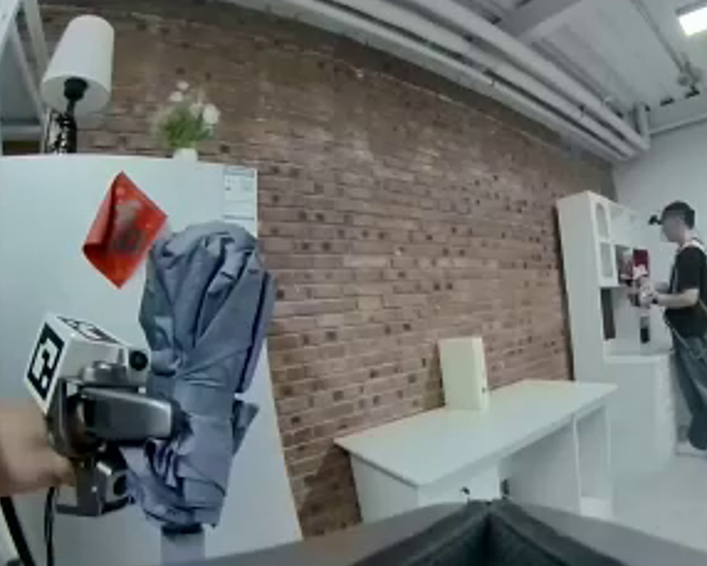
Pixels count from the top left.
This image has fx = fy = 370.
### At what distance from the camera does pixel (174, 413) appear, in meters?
Approx. 0.26 metres

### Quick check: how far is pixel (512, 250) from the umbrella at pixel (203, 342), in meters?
Approx. 2.14 metres

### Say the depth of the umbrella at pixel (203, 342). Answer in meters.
Approx. 0.28 metres

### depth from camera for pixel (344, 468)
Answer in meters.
Approx. 1.46 metres

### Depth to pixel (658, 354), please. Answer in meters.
Approx. 1.77 metres

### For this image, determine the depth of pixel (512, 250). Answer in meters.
Approx. 2.12 metres

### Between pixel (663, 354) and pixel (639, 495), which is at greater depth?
Pixel (663, 354)

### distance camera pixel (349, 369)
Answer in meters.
Approx. 1.55 metres

